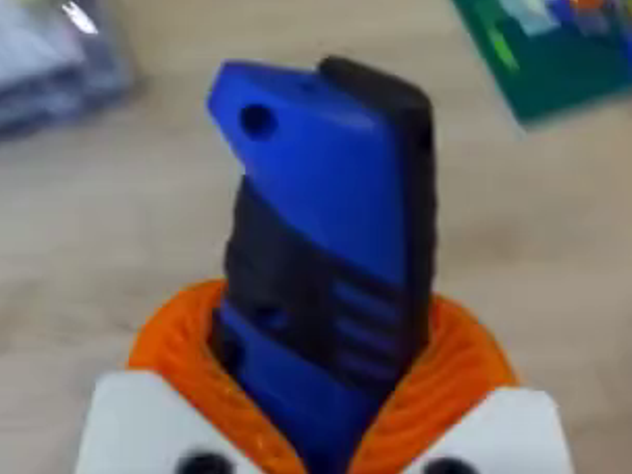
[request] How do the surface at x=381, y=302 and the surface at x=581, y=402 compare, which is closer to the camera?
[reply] The surface at x=381, y=302
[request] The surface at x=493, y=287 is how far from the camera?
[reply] 0.490 m
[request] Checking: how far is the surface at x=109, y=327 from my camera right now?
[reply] 0.474 m
